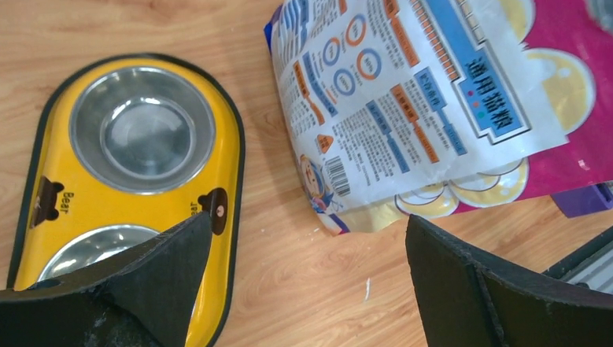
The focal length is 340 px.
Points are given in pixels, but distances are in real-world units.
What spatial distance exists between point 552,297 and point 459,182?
0.695 ft

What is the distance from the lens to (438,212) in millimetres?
284

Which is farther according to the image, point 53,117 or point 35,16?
point 35,16

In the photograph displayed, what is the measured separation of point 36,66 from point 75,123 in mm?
105

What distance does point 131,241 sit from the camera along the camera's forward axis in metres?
0.337

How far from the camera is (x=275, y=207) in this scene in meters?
0.432

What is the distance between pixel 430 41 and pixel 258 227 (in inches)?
11.15

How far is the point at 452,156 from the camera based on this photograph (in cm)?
25.8

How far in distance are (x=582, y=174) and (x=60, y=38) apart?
512mm

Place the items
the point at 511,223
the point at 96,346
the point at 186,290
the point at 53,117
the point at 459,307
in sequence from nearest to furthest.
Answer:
the point at 96,346, the point at 459,307, the point at 186,290, the point at 53,117, the point at 511,223

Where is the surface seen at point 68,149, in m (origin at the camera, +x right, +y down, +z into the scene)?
(-0.231, -0.023, 0.330)

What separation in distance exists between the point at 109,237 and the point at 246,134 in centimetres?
19.4

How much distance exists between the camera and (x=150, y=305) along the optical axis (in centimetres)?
9.2

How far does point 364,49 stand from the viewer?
27.4cm

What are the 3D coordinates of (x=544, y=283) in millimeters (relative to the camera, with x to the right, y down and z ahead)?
(56, 26, 78)

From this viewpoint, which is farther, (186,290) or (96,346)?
(186,290)

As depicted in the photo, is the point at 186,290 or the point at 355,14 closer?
the point at 186,290

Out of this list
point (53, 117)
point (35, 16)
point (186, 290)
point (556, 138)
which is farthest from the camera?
point (35, 16)

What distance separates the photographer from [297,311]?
0.415 meters

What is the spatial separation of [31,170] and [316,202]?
303 millimetres

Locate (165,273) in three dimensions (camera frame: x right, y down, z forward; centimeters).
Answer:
(-4.3, 3.0, 10.2)

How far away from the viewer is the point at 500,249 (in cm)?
53.2

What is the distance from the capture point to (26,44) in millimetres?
379
